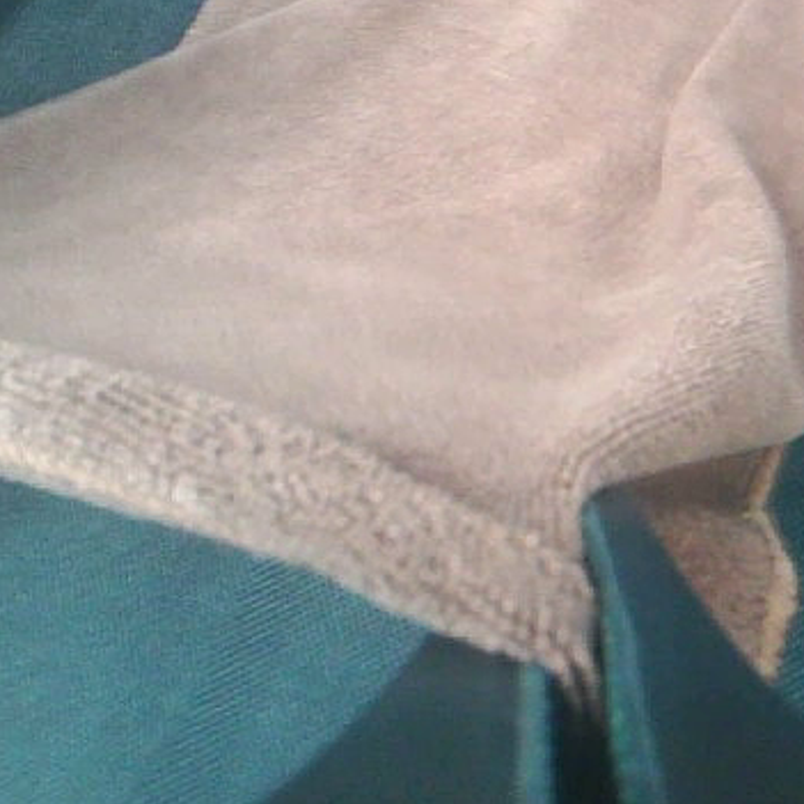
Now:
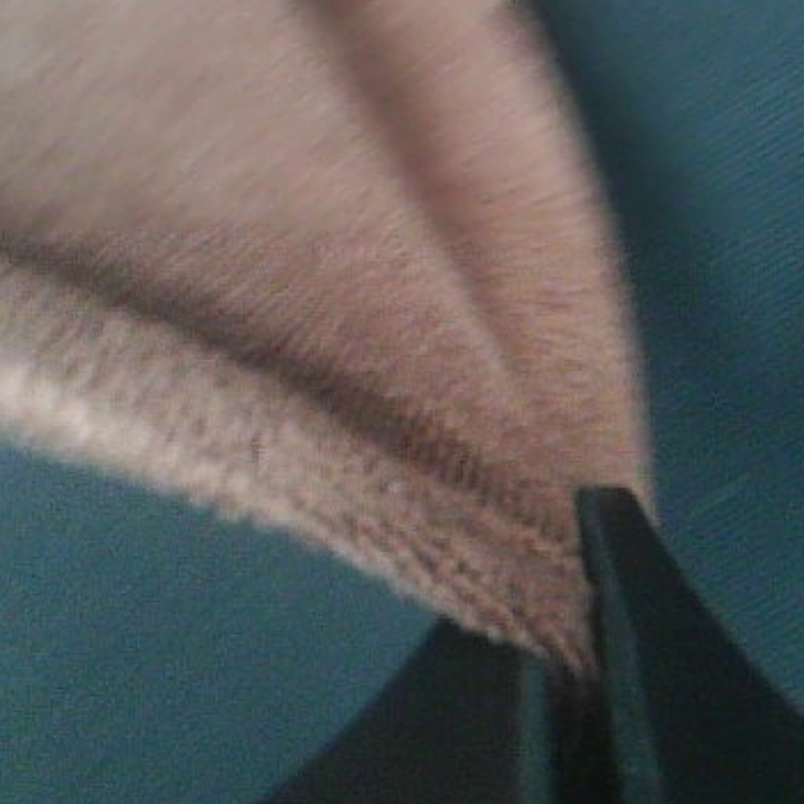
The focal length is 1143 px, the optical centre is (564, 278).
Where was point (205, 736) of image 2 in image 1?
out of view
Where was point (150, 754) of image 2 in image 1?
out of view
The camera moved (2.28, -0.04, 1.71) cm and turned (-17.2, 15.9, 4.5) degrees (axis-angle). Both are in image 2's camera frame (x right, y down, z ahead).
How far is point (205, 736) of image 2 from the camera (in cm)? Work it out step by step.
Same point in image 1: out of view, so can't triangulate
Depth ≈ 23.6 cm
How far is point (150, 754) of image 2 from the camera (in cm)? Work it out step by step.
Same point in image 1: out of view, so can't triangulate
Depth ≈ 23.6 cm
